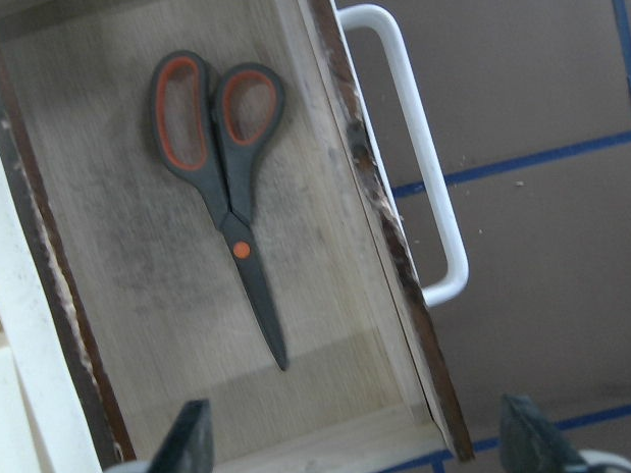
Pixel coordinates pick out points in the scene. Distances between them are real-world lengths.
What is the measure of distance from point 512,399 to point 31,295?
0.185 metres

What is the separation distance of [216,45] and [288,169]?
0.275 ft

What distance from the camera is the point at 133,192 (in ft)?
0.926

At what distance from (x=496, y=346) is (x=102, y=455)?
331mm

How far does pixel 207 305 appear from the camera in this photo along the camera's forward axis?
0.949ft

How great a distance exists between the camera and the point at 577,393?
421mm

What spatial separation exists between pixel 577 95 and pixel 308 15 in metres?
0.283

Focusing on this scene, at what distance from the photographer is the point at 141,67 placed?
10.90 inches

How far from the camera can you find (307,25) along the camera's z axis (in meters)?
0.237

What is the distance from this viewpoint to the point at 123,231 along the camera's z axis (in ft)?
0.931

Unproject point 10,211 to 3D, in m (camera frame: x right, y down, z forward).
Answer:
(-0.126, -0.010, 0.195)

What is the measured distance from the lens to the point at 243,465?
287 millimetres

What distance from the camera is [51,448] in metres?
0.184

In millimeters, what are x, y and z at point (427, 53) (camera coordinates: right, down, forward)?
(94, -154, 398)

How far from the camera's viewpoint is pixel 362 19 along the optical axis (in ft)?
0.800

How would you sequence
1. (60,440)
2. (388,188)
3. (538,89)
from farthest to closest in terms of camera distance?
(538,89), (388,188), (60,440)

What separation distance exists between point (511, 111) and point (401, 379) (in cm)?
25.4

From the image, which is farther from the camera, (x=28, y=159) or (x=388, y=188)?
(x=388, y=188)

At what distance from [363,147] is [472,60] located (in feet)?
0.719

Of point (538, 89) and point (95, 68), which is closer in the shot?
point (95, 68)

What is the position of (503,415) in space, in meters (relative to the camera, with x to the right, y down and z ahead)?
(0.057, 0.054, 0.143)

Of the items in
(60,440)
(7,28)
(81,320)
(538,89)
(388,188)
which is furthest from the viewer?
(538,89)
